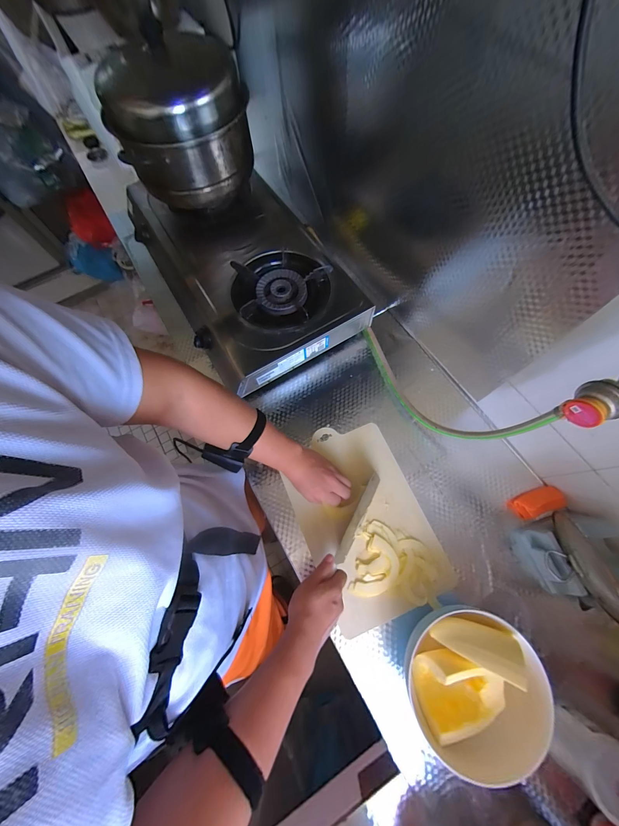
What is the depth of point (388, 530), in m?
0.55
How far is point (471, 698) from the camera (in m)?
0.38
